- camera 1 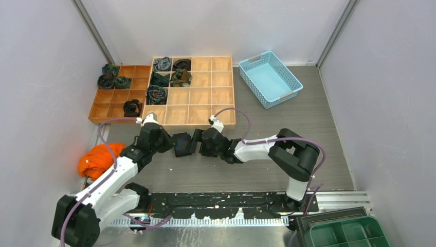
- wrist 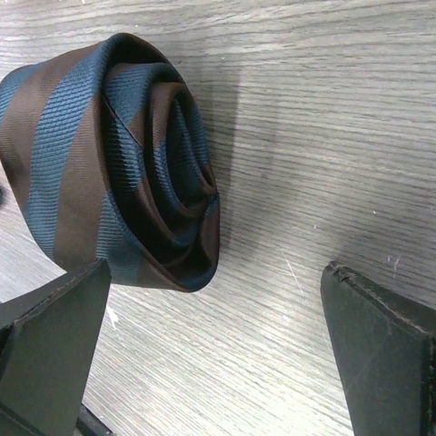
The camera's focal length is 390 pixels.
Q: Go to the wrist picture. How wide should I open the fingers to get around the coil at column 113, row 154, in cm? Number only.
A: 7.9
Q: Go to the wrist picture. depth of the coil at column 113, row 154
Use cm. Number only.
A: 13.1
